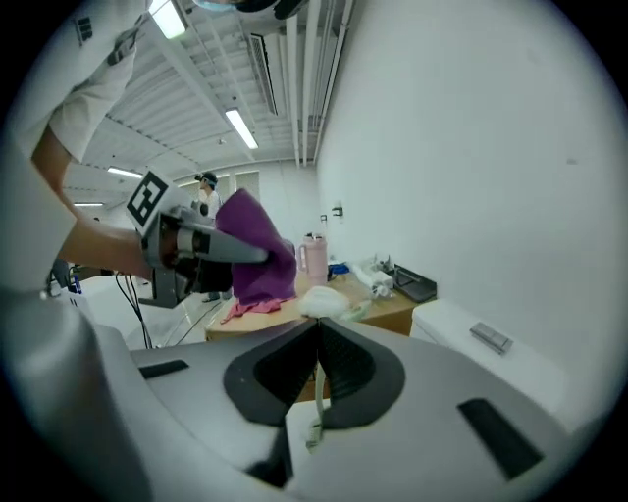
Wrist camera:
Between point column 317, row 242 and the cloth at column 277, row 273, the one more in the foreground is the cloth at column 277, row 273.
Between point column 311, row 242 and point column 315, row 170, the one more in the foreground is point column 311, row 242.
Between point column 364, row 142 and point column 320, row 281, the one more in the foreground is point column 320, row 281.
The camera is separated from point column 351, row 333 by 0.08 metres.
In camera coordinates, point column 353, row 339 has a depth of 0.07 metres.
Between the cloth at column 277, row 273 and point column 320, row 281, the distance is 0.46 metres.
